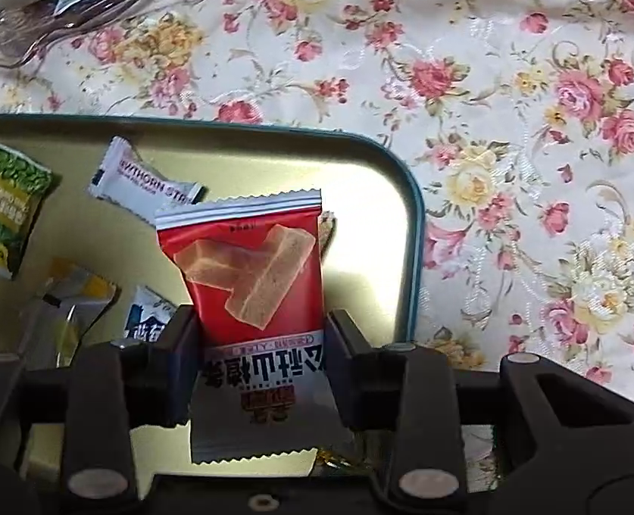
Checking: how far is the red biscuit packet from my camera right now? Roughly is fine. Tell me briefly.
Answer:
13 cm, roughly.
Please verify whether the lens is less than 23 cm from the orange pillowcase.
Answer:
The camera can't see the orange pillowcase from here.
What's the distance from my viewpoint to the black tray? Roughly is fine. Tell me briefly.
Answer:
I can't see the black tray here.
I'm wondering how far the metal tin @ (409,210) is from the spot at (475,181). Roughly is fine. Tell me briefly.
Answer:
Just about 4 cm.
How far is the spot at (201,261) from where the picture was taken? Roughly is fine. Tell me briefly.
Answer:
That's 13 cm.
